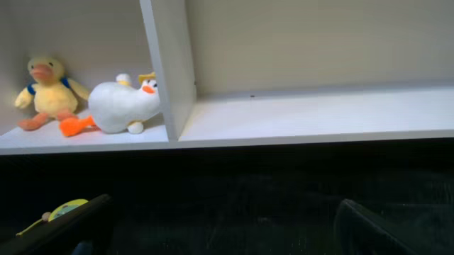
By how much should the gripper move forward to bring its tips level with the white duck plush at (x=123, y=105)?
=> 228 mm from the fingertips.
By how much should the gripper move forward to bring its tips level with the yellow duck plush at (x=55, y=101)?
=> 303 mm from the fingertips.
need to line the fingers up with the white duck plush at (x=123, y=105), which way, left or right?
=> Left!
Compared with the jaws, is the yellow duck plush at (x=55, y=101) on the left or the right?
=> My answer: left.
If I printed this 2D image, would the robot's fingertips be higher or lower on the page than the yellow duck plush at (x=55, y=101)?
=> The robot's fingertips are lower in the 2D image.
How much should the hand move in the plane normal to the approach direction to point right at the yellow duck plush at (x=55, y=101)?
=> It's 306 mm to the left and 76 mm down.
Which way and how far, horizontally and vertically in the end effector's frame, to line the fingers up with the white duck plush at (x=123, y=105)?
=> In the gripper's own frame, pointing the fingers straight at the white duck plush at (x=123, y=105) calls for a shift of 148 mm to the left and 52 mm down.
